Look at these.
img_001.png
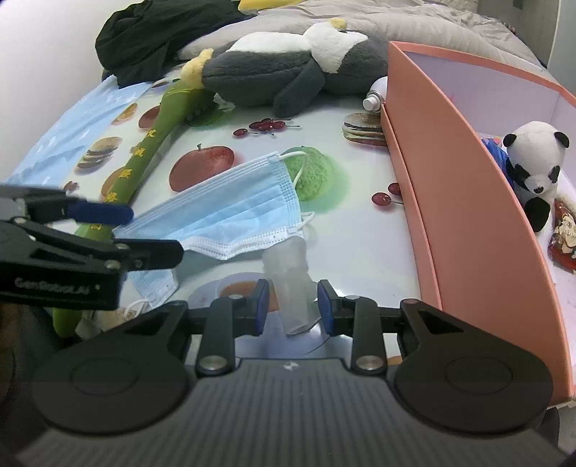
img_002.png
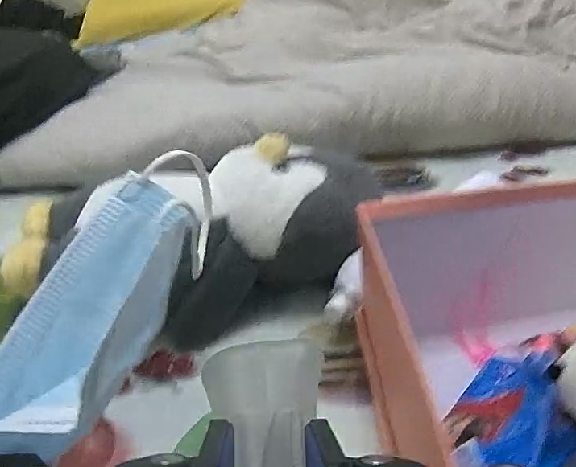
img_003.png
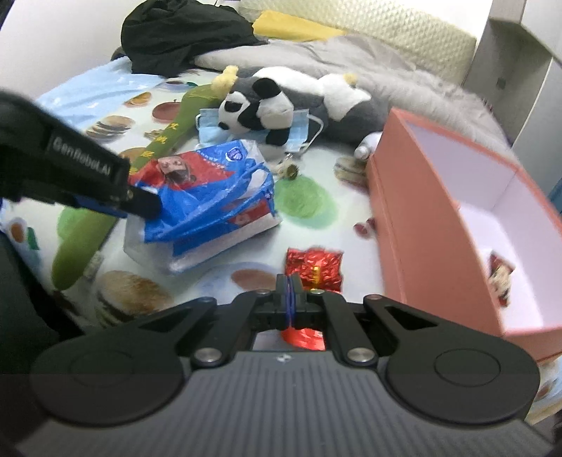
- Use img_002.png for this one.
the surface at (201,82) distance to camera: 96 cm
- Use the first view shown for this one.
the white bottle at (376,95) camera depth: 32 cm
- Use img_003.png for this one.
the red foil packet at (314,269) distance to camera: 23 cm
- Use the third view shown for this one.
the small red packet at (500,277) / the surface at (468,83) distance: 204 cm
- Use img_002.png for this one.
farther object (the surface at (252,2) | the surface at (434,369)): The surface at (252,2)
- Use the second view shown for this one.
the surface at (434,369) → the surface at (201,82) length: 68 cm
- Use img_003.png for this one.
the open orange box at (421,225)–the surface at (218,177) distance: 18 cm
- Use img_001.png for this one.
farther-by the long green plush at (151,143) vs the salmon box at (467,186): 19 cm
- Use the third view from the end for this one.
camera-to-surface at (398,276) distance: 20 cm
